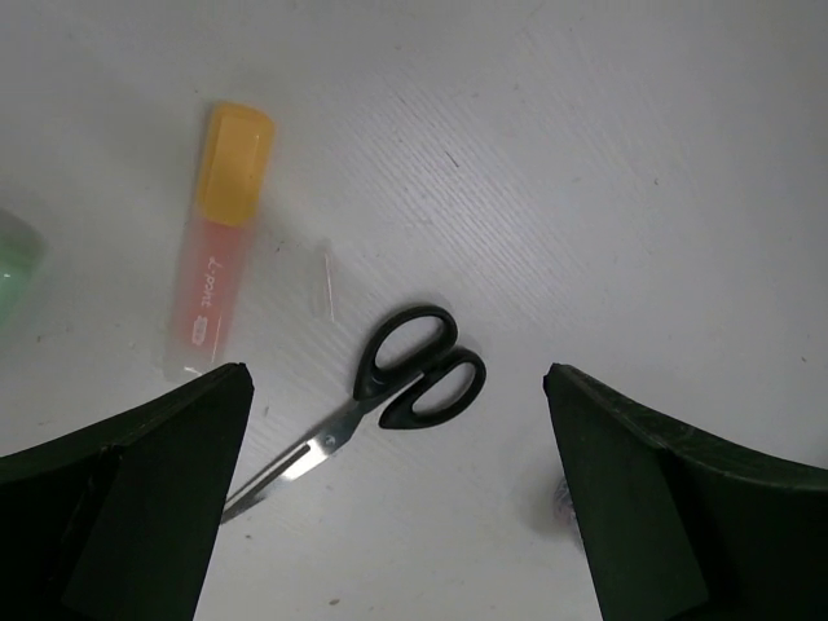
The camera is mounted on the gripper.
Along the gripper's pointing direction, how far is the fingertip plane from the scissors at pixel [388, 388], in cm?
4.8
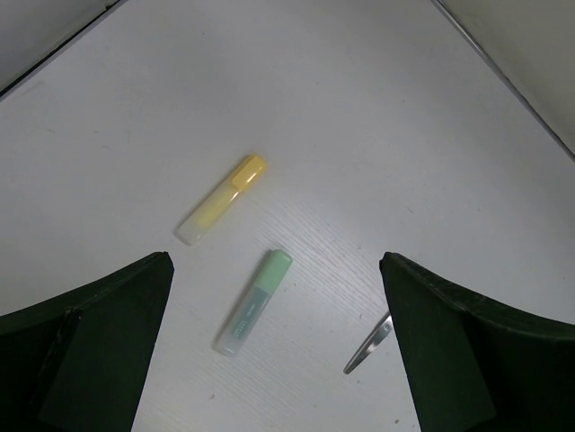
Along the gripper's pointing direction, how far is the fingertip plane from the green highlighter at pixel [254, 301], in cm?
8.0
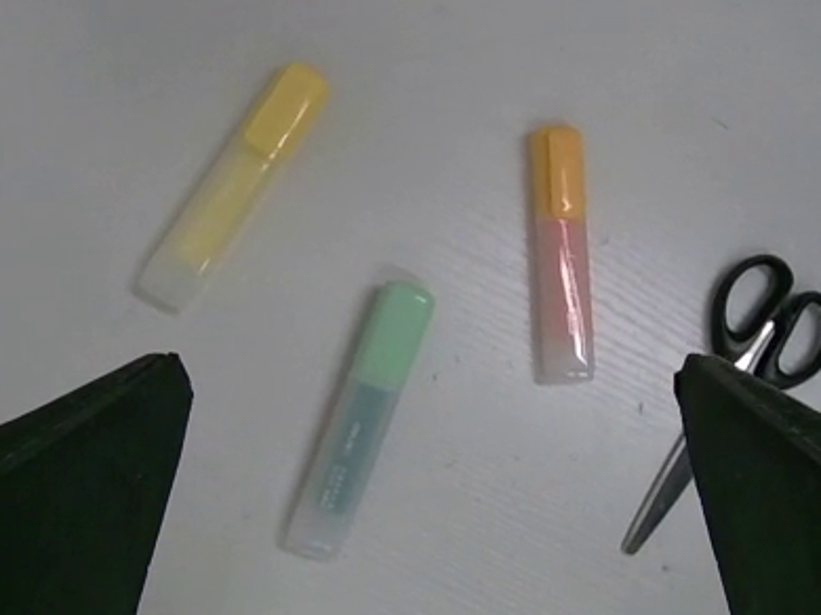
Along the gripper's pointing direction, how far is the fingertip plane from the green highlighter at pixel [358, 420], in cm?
8.8
